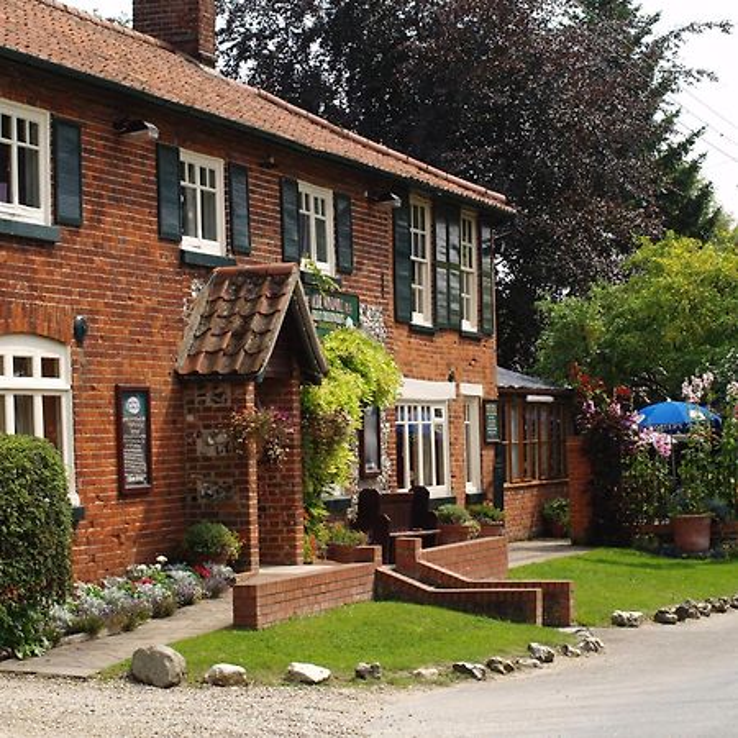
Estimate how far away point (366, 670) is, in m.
14.188
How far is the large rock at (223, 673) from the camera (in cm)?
1344.5
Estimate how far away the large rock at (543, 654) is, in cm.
1604.7
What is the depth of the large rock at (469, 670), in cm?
1483.6
